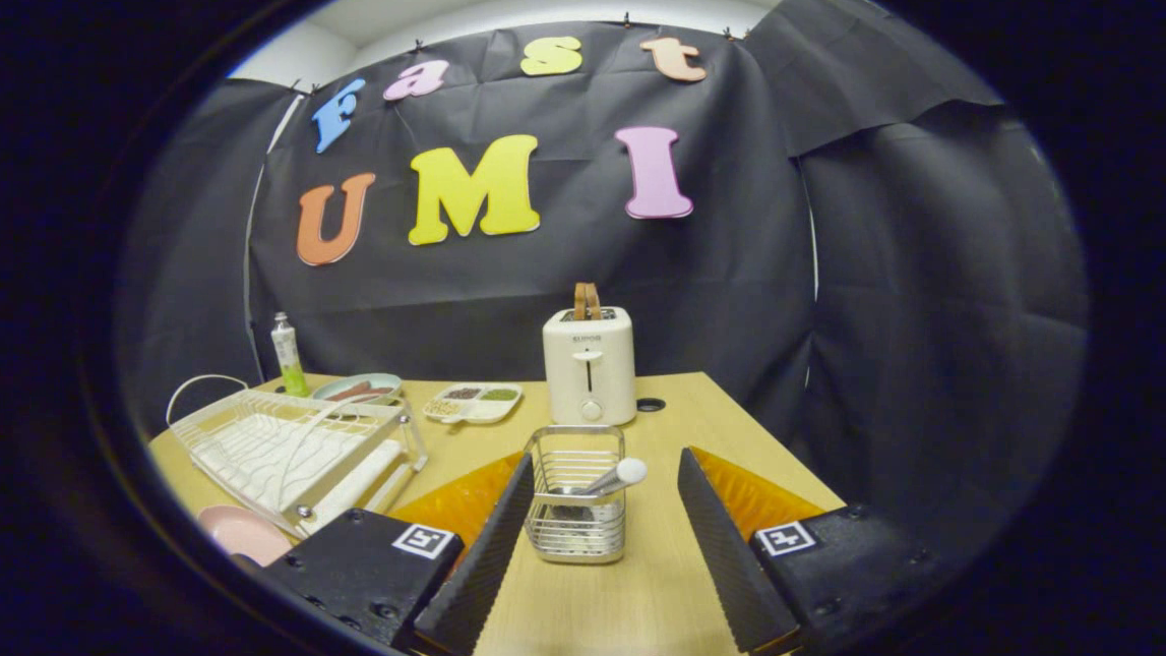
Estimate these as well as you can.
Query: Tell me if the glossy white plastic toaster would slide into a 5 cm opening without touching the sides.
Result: no
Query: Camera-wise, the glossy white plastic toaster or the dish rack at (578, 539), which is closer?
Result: dish rack
